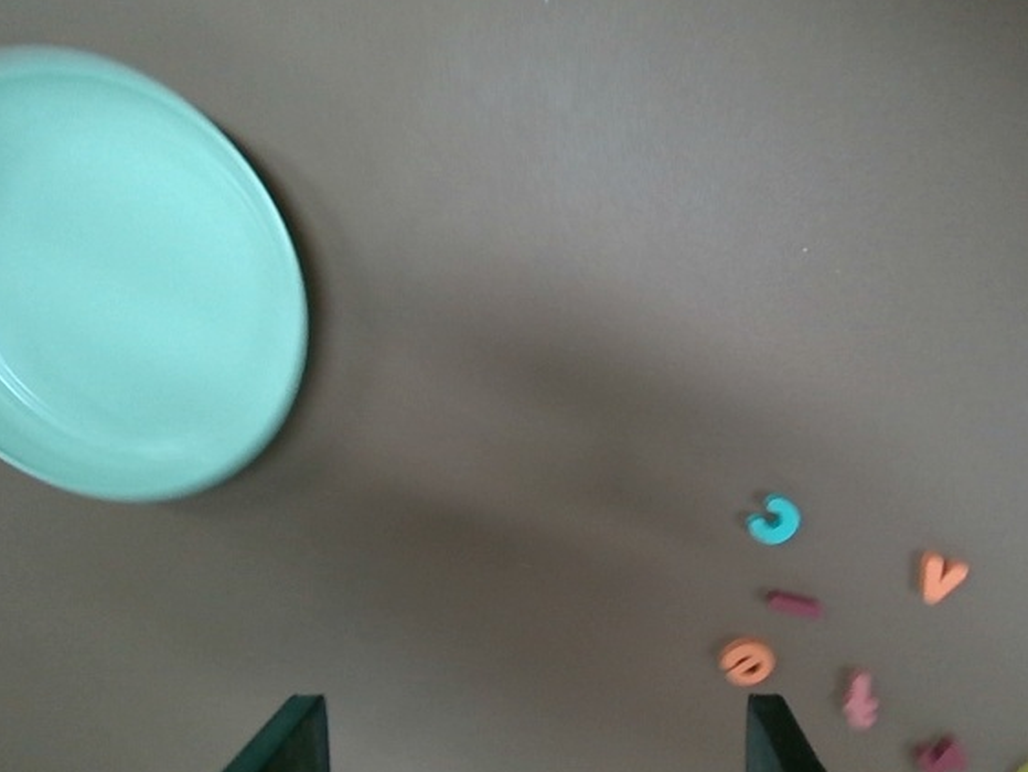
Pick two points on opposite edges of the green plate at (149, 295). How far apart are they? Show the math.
True size ≈ 19.4 cm
Edge pixels: (149, 79), (149, 498)
Size in pixels = 498 - 79 = 419 px
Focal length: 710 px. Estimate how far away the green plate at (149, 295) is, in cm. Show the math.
Distance from the camera = focal length · true size / size in pixels = 710 · 19.4 / 419 = 32.9 cm
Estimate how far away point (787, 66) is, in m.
0.31
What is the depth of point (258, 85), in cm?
32.3
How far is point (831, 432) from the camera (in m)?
0.36
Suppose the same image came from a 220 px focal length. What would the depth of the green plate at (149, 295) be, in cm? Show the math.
Distance from the camera = focal length · true size / size in pixels = 220 · 19.4 / 419 = 10.2 cm
